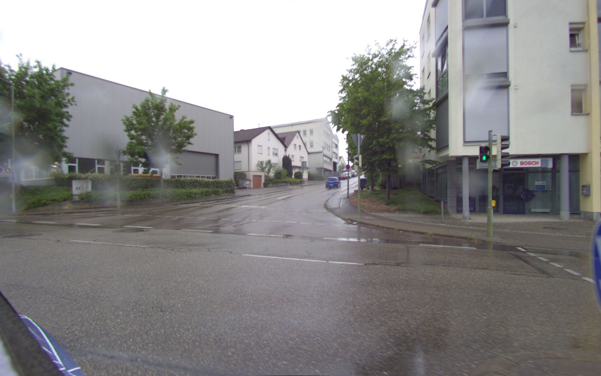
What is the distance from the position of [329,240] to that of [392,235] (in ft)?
10.1

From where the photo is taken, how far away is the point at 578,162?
15287 mm

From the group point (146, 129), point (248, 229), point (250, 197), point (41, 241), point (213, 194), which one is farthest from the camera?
point (250, 197)

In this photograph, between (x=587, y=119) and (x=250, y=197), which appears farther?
(x=250, y=197)

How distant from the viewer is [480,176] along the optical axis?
17005 mm

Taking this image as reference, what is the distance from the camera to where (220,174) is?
45162 millimetres

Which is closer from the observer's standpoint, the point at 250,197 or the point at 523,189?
the point at 523,189

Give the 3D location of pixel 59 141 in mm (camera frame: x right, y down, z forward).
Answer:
(-16906, -3136, 22380)

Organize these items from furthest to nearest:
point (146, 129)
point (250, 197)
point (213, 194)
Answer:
point (250, 197) > point (213, 194) > point (146, 129)

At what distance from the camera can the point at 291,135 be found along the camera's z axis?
76.0m

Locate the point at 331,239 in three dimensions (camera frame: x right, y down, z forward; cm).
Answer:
(124, 175, 1075)

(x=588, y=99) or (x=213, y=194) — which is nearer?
(x=588, y=99)

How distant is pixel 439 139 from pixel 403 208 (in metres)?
5.44

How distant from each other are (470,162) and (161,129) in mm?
21093

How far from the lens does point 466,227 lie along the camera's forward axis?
12.6m

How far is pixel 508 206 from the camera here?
656 inches

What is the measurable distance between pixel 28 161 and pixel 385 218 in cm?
2535

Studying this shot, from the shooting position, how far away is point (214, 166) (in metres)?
44.8

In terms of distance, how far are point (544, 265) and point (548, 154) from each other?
18.8 feet

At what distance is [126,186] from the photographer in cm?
2443

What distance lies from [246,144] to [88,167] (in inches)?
1008

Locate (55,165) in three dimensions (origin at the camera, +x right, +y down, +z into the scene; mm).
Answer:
(-18785, -1642, 24459)

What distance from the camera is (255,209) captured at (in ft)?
69.7
